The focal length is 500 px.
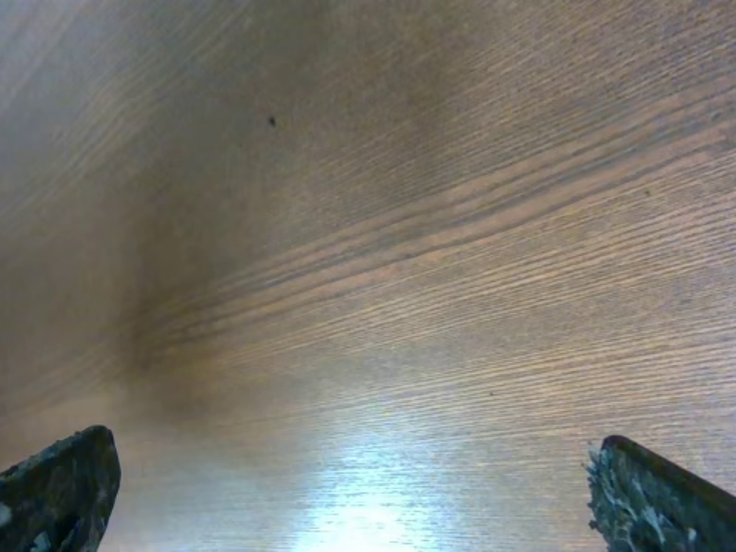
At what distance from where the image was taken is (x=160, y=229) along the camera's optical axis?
1.241 ft

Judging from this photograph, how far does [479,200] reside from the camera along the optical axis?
24.7cm

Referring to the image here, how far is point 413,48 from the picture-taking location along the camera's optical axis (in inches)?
9.84

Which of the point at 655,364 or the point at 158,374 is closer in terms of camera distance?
the point at 655,364

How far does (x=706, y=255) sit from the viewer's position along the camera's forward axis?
20.3 centimetres

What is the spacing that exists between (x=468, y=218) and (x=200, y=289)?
213 millimetres

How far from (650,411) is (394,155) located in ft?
0.57

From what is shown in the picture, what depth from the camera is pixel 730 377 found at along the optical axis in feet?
0.68

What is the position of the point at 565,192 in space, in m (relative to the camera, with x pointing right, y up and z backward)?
(0.089, 0.038, -0.226)

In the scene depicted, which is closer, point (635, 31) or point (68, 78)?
point (635, 31)

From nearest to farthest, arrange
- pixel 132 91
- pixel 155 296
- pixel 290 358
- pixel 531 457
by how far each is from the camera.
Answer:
pixel 531 457 < pixel 290 358 < pixel 132 91 < pixel 155 296

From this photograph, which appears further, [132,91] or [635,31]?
[132,91]

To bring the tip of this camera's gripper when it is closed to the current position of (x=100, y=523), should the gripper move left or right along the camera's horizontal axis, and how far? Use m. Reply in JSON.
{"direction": "left", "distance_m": 0.047}

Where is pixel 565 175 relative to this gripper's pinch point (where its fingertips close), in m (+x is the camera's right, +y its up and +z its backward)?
(0.090, 0.080, -0.130)

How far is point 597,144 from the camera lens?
216mm

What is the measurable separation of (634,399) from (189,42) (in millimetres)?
335

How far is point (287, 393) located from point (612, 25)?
0.906 feet

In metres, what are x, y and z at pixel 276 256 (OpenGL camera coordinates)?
(-0.059, 0.012, -0.322)

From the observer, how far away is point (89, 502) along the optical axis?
0.09 m

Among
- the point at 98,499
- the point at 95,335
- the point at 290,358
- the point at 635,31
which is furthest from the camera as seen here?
the point at 95,335

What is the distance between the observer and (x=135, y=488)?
0.47m

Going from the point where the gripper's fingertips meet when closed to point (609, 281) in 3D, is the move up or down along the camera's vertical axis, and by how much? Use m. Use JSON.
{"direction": "up", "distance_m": 0.032}

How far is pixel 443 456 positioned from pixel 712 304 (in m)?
0.16

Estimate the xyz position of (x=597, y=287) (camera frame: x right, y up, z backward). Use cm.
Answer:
(10.4, -0.5, -22.7)

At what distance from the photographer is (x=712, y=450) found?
215mm

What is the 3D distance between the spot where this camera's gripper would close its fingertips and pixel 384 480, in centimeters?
23.6

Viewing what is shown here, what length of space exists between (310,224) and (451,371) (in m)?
0.12
